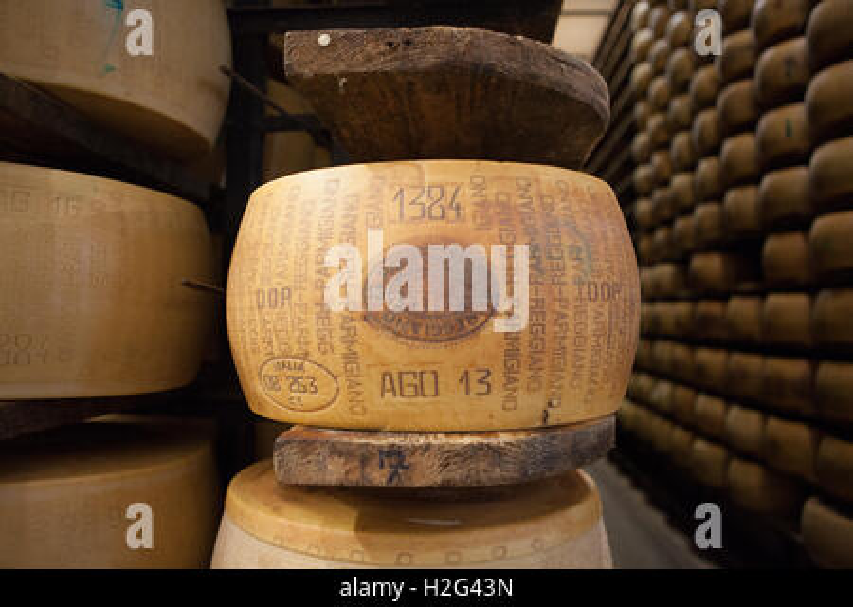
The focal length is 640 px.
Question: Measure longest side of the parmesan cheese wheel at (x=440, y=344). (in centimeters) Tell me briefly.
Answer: It's 42.9 cm long.

